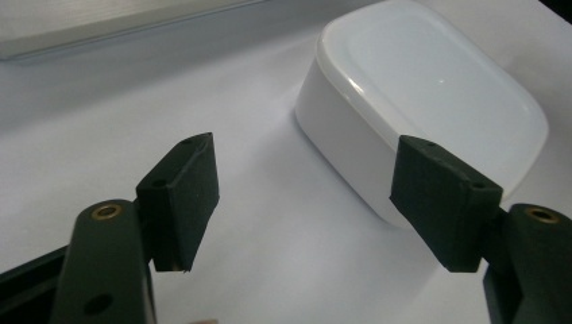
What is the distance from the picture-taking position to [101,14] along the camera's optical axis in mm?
179

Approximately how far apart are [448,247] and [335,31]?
12.0 cm

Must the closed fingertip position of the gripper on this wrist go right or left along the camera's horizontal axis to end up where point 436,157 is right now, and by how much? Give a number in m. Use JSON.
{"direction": "right", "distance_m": 0.040}

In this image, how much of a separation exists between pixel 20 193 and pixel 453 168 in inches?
6.96

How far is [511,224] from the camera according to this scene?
0.067 meters

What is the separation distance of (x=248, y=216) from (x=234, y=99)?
82mm

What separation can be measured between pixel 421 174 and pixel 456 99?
95mm

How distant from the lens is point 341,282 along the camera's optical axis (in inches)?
6.19

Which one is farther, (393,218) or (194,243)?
(393,218)

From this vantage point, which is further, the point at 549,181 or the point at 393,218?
the point at 549,181

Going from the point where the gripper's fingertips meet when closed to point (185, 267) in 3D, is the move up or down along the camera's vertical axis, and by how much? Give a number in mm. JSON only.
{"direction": "down", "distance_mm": 33}

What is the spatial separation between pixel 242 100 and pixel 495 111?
0.152 m

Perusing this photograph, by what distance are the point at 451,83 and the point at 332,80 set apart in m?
0.073

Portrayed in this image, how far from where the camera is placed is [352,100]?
0.143 m

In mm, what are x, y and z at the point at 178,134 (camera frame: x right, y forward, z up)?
(-63, 172, 16)

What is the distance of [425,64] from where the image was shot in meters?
0.166

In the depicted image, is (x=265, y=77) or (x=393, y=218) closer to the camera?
(x=393, y=218)

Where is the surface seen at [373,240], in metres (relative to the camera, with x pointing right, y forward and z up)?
(0.052, 0.175, -0.047)

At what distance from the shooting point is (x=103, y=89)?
0.561ft

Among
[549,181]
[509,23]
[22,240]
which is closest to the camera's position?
[22,240]

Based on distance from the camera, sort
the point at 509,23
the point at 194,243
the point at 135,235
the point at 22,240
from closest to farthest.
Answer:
the point at 135,235, the point at 194,243, the point at 22,240, the point at 509,23

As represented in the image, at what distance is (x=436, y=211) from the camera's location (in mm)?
85

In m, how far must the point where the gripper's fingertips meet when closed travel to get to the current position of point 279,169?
0.074

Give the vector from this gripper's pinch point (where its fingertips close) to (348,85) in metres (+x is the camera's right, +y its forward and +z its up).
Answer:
(0.026, 0.034, 0.032)

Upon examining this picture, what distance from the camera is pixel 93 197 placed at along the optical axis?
0.142m

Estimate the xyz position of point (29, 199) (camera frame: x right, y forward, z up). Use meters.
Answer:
(-0.118, 0.133, -0.017)

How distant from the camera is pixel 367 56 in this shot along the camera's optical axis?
153mm
